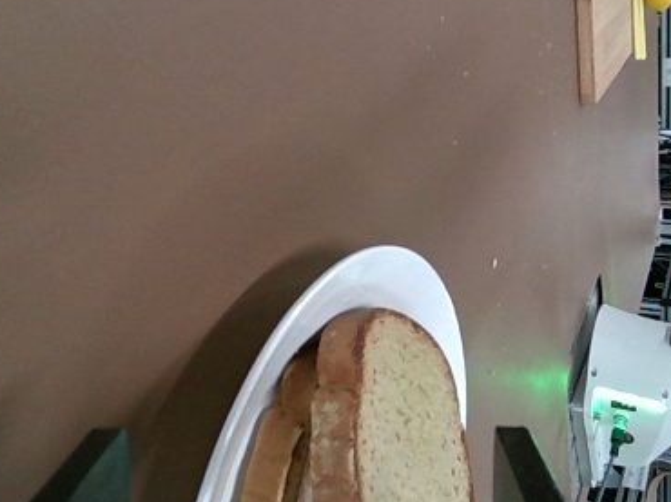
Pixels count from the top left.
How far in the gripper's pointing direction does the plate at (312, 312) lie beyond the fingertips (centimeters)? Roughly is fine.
10 centimeters
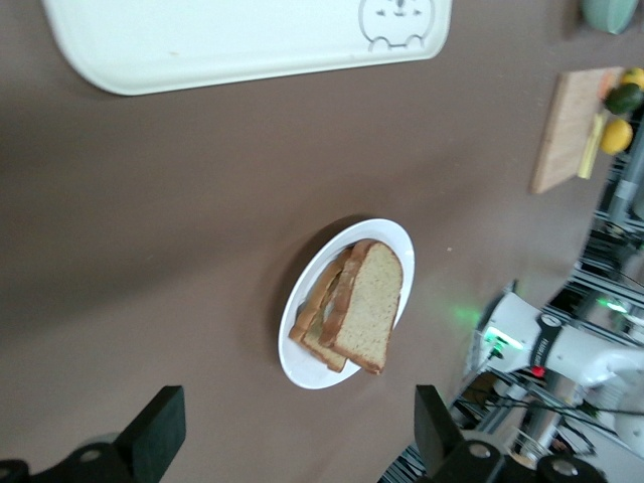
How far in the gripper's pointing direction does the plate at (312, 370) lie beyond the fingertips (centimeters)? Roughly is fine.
30 centimeters
